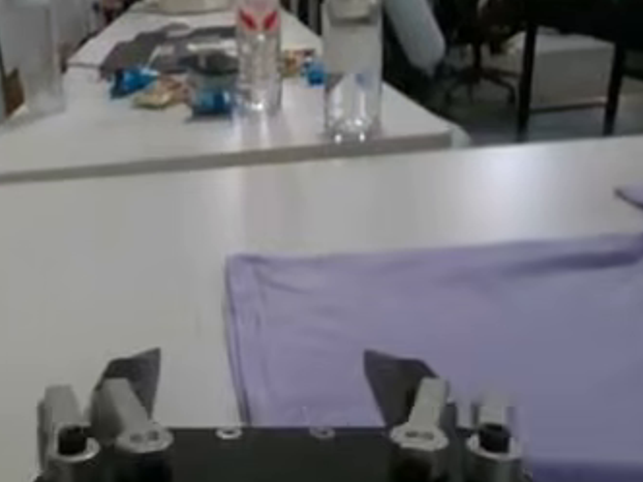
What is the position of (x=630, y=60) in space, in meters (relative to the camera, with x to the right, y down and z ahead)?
(1.444, -0.858, 3.237)

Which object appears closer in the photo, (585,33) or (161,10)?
(161,10)

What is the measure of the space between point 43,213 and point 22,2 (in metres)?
0.440

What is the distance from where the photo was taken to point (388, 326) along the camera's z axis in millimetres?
401

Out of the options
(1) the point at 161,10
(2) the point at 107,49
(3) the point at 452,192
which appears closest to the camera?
(3) the point at 452,192

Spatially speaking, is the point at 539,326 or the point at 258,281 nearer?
the point at 539,326

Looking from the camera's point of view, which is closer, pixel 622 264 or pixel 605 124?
pixel 622 264

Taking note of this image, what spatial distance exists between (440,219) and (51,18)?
661 millimetres

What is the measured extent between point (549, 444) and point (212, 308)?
0.211 m

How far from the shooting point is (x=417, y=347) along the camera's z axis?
0.381 meters

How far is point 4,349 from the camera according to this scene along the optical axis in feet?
1.232

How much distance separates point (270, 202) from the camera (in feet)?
1.895

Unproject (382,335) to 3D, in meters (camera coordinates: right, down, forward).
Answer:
(0.034, 0.056, 0.393)

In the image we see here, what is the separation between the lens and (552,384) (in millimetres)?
353

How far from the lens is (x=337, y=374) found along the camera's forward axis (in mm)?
359

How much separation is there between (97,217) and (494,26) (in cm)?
356.1

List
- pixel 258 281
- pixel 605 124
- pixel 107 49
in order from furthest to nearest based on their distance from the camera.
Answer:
pixel 605 124 → pixel 107 49 → pixel 258 281

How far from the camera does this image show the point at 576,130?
3.349m

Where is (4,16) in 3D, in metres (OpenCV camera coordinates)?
(-1.505, -1.071, 2.812)

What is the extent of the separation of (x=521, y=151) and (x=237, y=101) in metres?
0.413

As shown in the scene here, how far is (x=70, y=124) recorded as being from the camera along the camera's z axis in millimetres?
852

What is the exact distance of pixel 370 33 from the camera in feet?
2.392

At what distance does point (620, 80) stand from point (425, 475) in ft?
11.964
